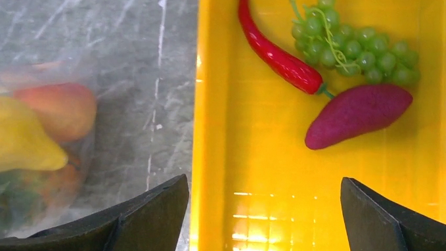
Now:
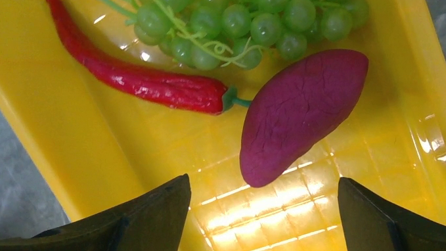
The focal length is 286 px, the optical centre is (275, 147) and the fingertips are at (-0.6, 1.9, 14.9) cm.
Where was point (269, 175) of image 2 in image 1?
[327, 140]
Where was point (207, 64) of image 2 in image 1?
[329, 61]
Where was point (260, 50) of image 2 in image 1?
[358, 69]
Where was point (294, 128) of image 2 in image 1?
[361, 114]
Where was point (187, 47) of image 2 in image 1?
[320, 48]
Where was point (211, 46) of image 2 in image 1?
[337, 53]
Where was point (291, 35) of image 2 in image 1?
[376, 70]
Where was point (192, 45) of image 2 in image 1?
[327, 47]
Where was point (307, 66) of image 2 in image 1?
[382, 87]
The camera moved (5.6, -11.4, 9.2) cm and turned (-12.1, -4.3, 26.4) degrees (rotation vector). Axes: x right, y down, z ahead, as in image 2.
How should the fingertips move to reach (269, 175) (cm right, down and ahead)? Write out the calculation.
Match in image 1: (327, 140)
Lens distortion: small
Corrected for the turn = (327, 140) rotated by (12.1, 4.3, -26.4) degrees = (328, 51)
Disparity in y = 51 - 175 = -124 px
Pixels from centre = 51 - 147 = -96 px
Depth = (focal length · move down - pixels from centre · move ahead) / disparity = (286 · (-11.4) - (-96) · 9.2) / (-124) = (-3260.4 - (-883.2)) / (-124) = -2377.2 / (-124) = 19.2 cm
Right of the camera = (x - centre x) · depth / focal length = (269 - 275) · 19.2 / 286 = -0.4 cm
Down from the camera = (y - centre y) · depth / focal length = (175 - 147) · 19.2 / 286 = 1.9 cm
From the fingertips = (right, down, depth) - fingertips = (-0.4, 1.9, 19.2) - (-0.6, 1.9, 14.9) = (0.2, 0.0, 4.3) cm
Is that point where the fingertips would close? no
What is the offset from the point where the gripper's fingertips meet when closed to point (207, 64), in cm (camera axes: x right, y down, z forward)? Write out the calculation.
Match in image 1: (329, 61)
Lens distortion: small
Corrected for the turn = (329, 61) rotated by (12.1, 4.3, -26.4) degrees = (293, -33)
Disparity in y = -33 - 64 = -97 px
Pixels from centre = -33 - 147 = -180 px
Depth = (focal length · move down - pixels from centre · move ahead) / disparity = (286 · (-11.4) - (-180) · 9.2) / (-97) = (-3260.4 - (-1656)) / (-97) = -1604.4 / (-97) = 16.5 cm
Right of the camera = (x - centre x) · depth / focal length = (207 - 275) · 16.5 / 286 = -3.9 cm
Down from the camera = (y - centre y) · depth / focal length = (64 - 147) · 16.5 / 286 = -4.8 cm
From the fingertips = (right, down, depth) - fingertips = (-3.9, -4.8, 16.5) - (-0.6, 1.9, 14.9) = (-3.3, -6.7, 1.6) cm
Is that point where the fingertips would close? no
